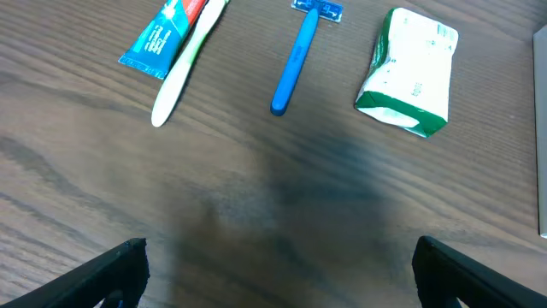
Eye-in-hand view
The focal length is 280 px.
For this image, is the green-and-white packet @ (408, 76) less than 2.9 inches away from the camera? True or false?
False
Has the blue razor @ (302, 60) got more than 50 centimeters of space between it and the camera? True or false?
False
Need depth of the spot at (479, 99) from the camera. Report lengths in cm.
Depth: 21.8 centimeters.
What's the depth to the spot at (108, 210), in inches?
Its depth is about 6.5 inches.
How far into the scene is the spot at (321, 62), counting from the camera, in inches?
About 8.6 inches from the camera.
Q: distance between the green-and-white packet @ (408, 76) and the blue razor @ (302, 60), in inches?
That's roughly 3.0 inches.
